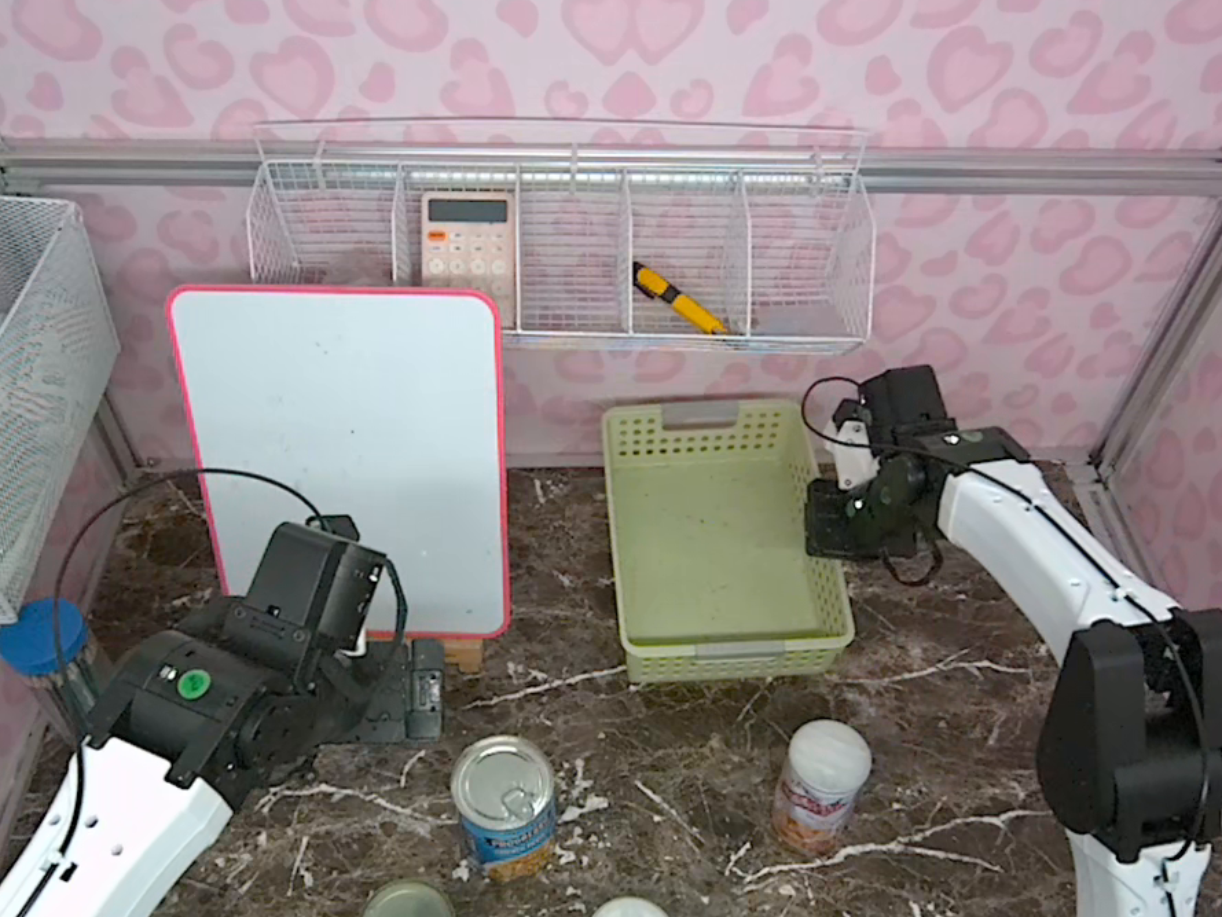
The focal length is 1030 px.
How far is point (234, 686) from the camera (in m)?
0.482
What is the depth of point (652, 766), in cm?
98.1
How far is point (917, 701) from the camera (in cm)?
102.1
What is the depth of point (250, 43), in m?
0.903
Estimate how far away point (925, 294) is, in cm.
110.2
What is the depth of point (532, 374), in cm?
118.8
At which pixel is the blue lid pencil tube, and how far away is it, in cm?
(35, 644), 83.2 cm
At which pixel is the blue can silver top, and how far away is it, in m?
(509, 831), 0.826 m
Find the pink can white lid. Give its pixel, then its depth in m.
(829, 759), 0.849 m
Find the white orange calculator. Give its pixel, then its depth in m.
(468, 234), 0.965 m
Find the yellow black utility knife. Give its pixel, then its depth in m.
(657, 285), 1.004 m
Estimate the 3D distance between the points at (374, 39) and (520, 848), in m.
0.710
